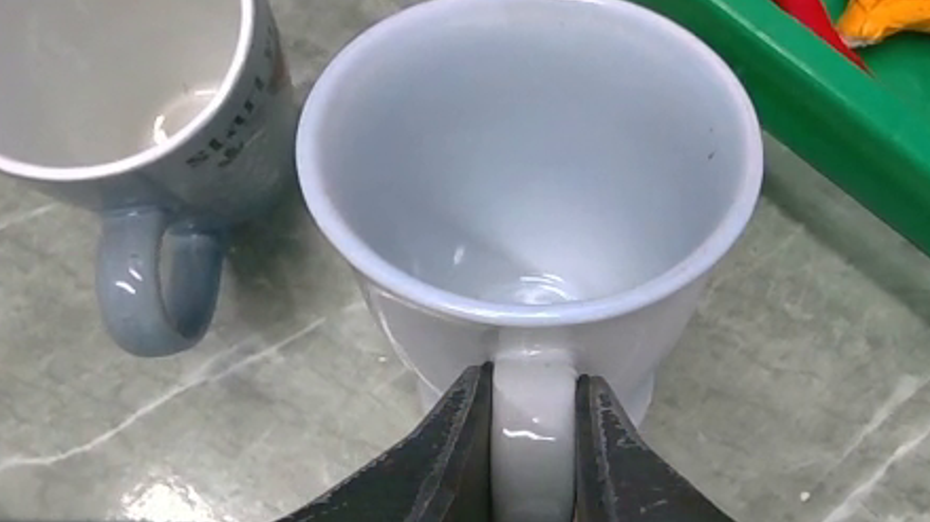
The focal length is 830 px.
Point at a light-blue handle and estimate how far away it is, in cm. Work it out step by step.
Pixel: (157, 315)
Opposite edges: (145, 357), (167, 215)
Size in pixels = sqrt((167 - 145)**2 + (357 - 215)**2) = 144 px
Real size ~ 3.2 cm
Distance = focal length * real size / size in pixels = 830 * 3.2 / 144 = 18.4 cm
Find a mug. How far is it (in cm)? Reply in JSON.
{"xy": [91, 45], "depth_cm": 19.8}
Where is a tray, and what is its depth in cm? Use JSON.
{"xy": [907, 136], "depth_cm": 20.4}
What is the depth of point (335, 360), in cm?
24.2
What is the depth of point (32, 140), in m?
0.18
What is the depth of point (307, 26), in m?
0.26
